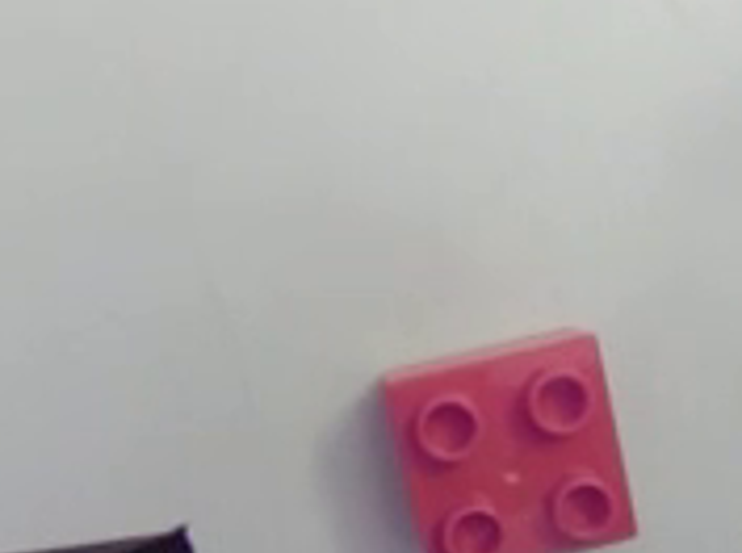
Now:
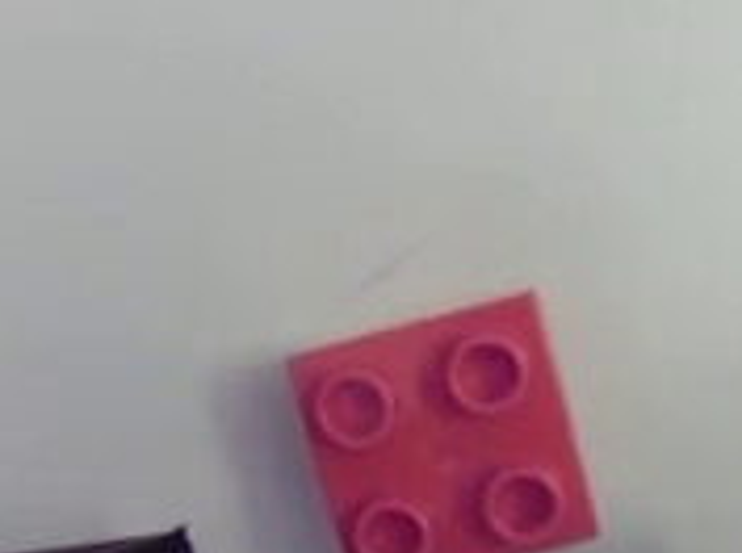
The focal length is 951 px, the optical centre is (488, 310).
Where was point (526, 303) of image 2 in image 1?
moved
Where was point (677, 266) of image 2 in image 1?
out of view
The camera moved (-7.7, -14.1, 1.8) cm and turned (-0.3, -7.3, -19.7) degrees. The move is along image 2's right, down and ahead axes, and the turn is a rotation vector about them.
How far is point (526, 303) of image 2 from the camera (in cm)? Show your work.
Same point in image 1: it moved, so can't triangulate
Depth ≈ 11.7 cm
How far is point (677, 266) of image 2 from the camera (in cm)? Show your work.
Same point in image 1: out of view, so can't triangulate
Depth ≈ 13.1 cm
